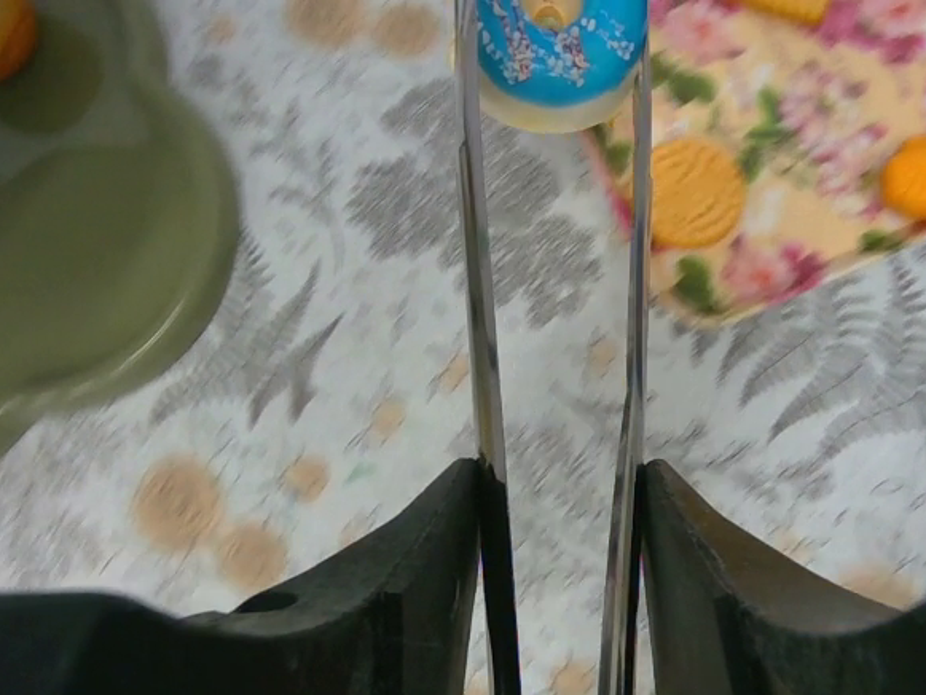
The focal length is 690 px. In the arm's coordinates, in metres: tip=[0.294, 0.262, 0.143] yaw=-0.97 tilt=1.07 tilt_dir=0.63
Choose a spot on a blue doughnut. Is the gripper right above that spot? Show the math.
Blue doughnut: pixel (555, 67)
Going straight down, the gripper lands at: (585, 498)
Gap right in the image ≈ -0.002 m
Gap up in the image ≈ 0.114 m
Image right, in the arm's axes = (cos(yaw), sin(yaw)) = (cos(-0.97), sin(-0.97)) = (0.565, -0.825)
Image up, in the arm's axes = (-sin(yaw), cos(yaw)) = (0.825, 0.565)
Move = gap right × image right + gap up × image up = -0.002 × (0.565, -0.825) + 0.114 × (0.825, 0.565) = (0.093, 0.066) m
Goal = tip + move = (0.294, 0.262) + (0.093, 0.066) = (0.387, 0.328) m
Length of the move = √(0.093² + 0.066²) = 0.114 m
Lined up (within 0.02 m)? 0.114 ≥ 0.02, so no
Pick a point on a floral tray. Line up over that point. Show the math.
Floral tray: pixel (808, 96)
Going straight down, the gripper lands at: (585, 498)
Gap right in the image ≈ 0.101 m
Gap up in the image ≈ 0.174 m
Image right, in the arm's axes = (cos(yaw), sin(yaw)) = (cos(-0.97), sin(-0.97)) = (0.565, -0.825)
Image up, in the arm's axes = (-sin(yaw), cos(yaw)) = (0.825, 0.565)
Move = gap right × image right + gap up × image up = 0.101 × (0.565, -0.825) + 0.174 × (0.825, 0.565) = (0.201, 0.015) m
Goal = tip + move = (0.294, 0.262) + (0.201, 0.015) = (0.495, 0.277) m
Length of the move = √(0.201² + 0.015²) = 0.202 m
Lined up before the move (within 0.02 m)? 0.202 ≥ 0.02, so no
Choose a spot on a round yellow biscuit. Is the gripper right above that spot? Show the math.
Round yellow biscuit: pixel (695, 174)
Going straight down, the gripper lands at: (585, 498)
Gap right in the image ≈ 0.049 m
Gap up in the image ≈ 0.134 m
Image right, in the arm's axes = (cos(yaw), sin(yaw)) = (cos(-0.97), sin(-0.97)) = (0.565, -0.825)
Image up, in the arm's axes = (-sin(yaw), cos(yaw)) = (0.825, 0.565)
Move = gap right × image right + gap up × image up = 0.049 × (0.565, -0.825) + 0.134 × (0.825, 0.565) = (0.138, 0.035) m
Goal = tip + move = (0.294, 0.262) + (0.138, 0.035) = (0.432, 0.297) m
Length of the move = √(0.138² + 0.035²) = 0.142 m
Lined up (within 0.02 m)? 0.142 ≥ 0.02, so no
